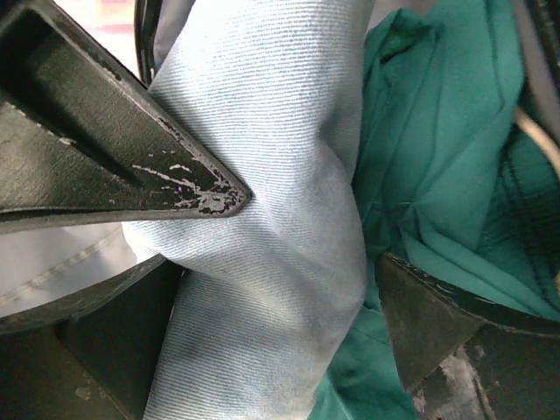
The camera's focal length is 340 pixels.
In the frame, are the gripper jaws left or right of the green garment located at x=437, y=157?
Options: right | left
left
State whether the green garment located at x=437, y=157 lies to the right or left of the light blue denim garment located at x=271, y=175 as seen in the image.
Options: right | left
right
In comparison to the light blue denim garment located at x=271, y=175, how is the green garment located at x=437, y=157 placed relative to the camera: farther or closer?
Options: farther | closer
farther
